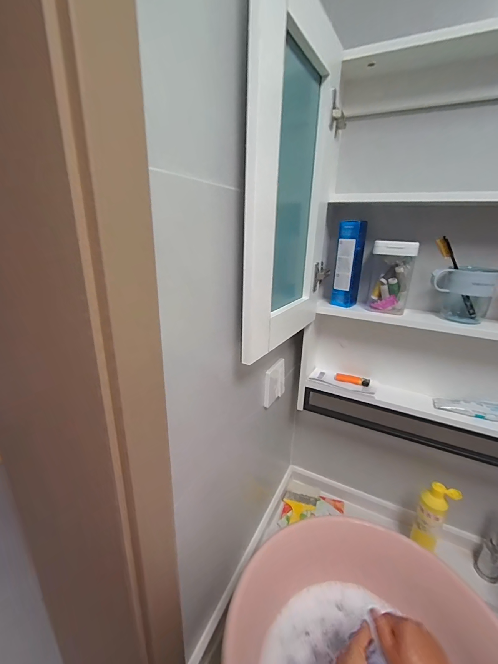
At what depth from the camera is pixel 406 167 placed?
775mm

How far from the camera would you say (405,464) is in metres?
0.80

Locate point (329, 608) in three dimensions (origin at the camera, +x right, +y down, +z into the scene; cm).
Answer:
(15.8, 54.0, 58.5)

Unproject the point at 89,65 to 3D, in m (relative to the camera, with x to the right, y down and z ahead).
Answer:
(-0.103, -0.173, 0.194)

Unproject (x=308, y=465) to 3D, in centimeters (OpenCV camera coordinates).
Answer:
(18.5, 41.7, 93.4)

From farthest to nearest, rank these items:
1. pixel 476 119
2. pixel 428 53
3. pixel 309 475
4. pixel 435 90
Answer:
pixel 309 475
pixel 476 119
pixel 435 90
pixel 428 53

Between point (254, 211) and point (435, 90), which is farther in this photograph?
point (435, 90)

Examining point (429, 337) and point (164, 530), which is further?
point (429, 337)

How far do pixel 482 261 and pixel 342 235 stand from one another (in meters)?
0.30

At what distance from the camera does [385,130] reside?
0.67 m

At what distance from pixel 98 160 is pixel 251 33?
0.26m

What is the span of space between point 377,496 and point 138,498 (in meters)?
0.78

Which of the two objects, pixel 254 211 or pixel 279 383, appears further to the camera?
pixel 279 383

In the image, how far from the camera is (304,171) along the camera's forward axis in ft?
1.81

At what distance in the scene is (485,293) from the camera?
562 mm

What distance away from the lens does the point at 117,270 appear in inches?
9.26

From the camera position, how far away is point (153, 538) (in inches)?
13.38

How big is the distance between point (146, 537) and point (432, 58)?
2.727ft

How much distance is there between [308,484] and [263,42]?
1001 millimetres

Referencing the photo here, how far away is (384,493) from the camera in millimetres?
839

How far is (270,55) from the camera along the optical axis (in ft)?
1.13

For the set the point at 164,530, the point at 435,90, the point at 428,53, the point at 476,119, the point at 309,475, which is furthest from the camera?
the point at 309,475

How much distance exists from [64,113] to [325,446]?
93.6cm
